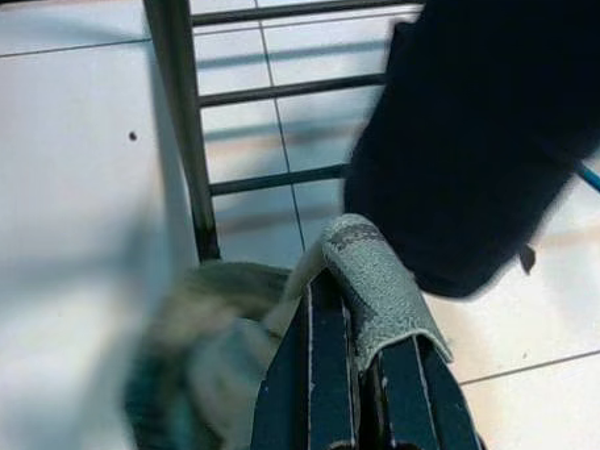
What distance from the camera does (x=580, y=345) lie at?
71.6 cm

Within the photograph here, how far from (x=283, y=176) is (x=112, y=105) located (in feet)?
0.914

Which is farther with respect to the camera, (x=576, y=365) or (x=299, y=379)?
(x=576, y=365)

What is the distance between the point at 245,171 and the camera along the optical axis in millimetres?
721

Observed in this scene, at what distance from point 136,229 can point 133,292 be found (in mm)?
81

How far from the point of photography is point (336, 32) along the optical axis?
0.782m

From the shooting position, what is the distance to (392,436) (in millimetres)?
68

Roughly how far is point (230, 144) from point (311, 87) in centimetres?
15.1

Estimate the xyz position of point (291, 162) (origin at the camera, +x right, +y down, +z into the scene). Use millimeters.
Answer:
(-12, -87, 732)

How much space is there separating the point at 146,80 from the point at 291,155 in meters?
0.226

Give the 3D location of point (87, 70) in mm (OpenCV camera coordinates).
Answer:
(-293, -214, 730)

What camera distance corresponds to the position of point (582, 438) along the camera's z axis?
683 mm

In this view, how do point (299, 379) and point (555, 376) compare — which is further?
point (555, 376)

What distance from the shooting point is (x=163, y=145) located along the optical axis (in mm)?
715

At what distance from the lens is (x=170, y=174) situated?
70.6 centimetres

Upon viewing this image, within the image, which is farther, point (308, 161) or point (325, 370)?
point (308, 161)

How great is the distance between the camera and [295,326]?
8.6 centimetres

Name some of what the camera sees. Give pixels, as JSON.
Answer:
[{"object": "grey-green garment", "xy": [199, 383]}]
